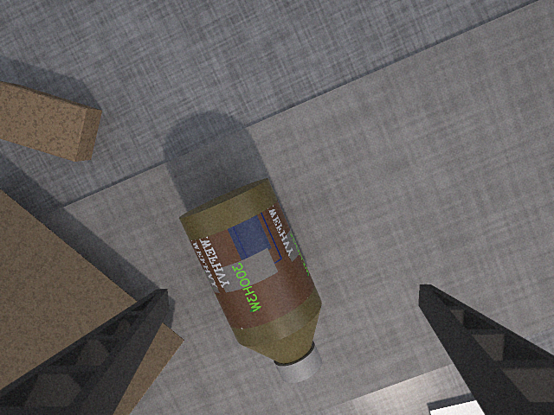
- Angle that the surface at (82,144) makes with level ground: 89°
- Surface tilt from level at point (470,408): 0°
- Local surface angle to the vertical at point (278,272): 58°
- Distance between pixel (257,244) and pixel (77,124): 0.143 m
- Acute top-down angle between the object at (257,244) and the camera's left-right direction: 67°
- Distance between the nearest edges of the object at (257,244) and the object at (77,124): 0.079 m
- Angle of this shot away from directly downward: 10°
